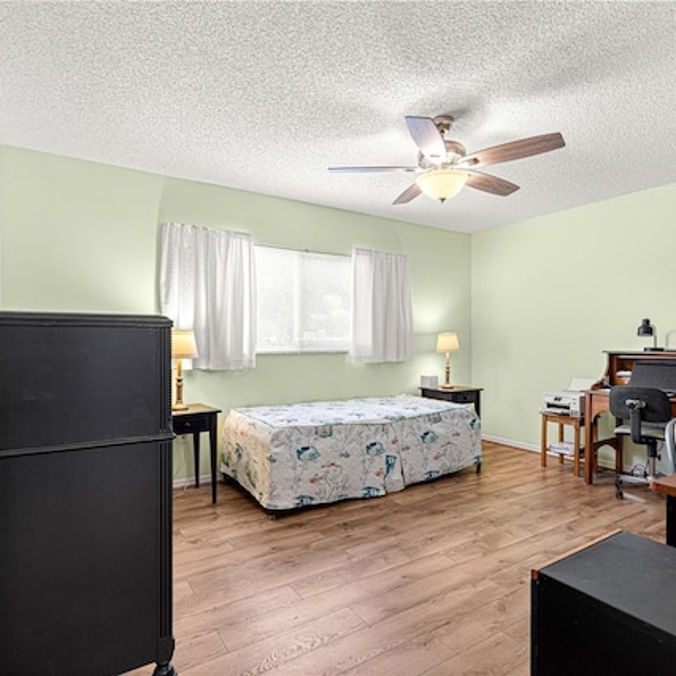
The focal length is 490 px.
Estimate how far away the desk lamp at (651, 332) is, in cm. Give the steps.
Opposite edges: (643, 318), (657, 351)
Real size: about 29.8 cm
Size in pixels = sqrt((657 - 643)^2 + (351 - 318)^2) = 36 px
Depth = focal length * real size / size in pixels = 490 * 29.8 / 36 = 405.6 cm
